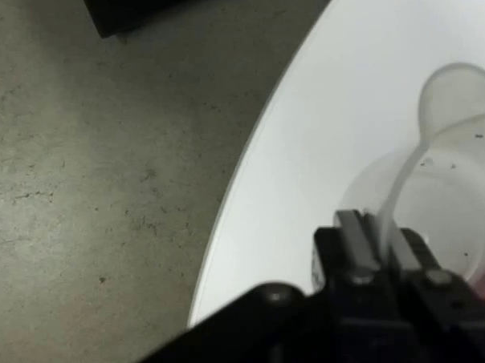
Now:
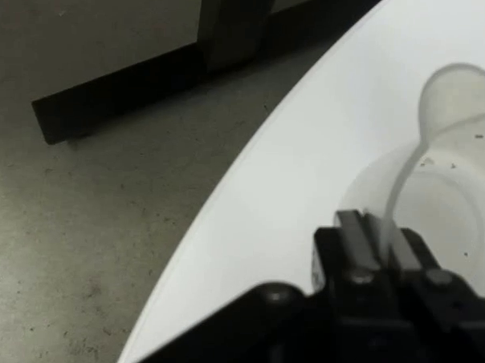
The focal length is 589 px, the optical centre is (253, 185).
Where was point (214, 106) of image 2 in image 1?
out of view
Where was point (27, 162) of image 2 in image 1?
[81, 56]
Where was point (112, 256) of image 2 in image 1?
[164, 143]
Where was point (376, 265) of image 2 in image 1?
on the gripper
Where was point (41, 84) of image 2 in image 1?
out of view
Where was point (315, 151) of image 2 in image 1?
[384, 2]
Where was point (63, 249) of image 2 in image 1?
[120, 137]
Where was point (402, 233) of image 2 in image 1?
on the gripper
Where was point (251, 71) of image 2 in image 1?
out of view
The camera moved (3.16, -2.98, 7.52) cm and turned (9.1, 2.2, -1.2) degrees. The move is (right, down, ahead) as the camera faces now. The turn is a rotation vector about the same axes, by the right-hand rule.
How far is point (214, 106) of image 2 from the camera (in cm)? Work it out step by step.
Match in image 1: out of view, so can't triangulate
Estimated depth ≈ 101.9 cm
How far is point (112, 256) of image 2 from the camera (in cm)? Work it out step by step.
Match in image 1: (164, 143)
Lens distortion: small
With the camera's turn undone = (164, 143) rotated by (-9.1, -2.2, 1.2) degrees = (140, 235)
Parallax in x = 140 - 112 = 28 px
Pixels from centre = 140 - 253 = -113 px
Depth = (focal length · move right - pixels from centre · move ahead) / parallax = (589 · 3.16 - (-113) · 7.52) / 28 = (1861.24 - (-849.76)) / 28 = 2711 / 28 = 96.8 cm
